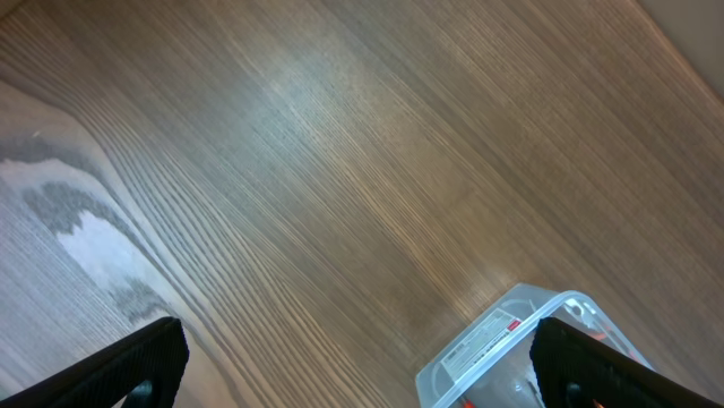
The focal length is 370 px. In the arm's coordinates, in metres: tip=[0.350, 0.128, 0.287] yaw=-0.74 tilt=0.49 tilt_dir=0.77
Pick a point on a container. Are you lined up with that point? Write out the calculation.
Container: at (479, 373)
Where the gripper would land: (352, 244)
Gap right in the picture ≈ 0.104 m
Gap up in the picture ≈ -0.096 m
Picture right, in the arm's axes = (cos(yaw), sin(yaw)) = (cos(-0.74), sin(-0.74)) = (0.738, -0.674)
Picture up, in the arm's axes = (-sin(yaw), cos(yaw)) = (0.674, 0.738)
Move = gap right × picture right + gap up × picture up = 0.104 × (0.738, -0.674) + (-0.096) × (0.674, 0.738) = (0.012, -0.141) m
New position = tip + move = (0.350, 0.128) + (0.012, -0.141) = (0.362, -0.013) m
Length of the move = √(0.012² + (-0.141)²) = 0.142 m
Lined up (within 0.02 m)? 0.142 ≥ 0.02, so no
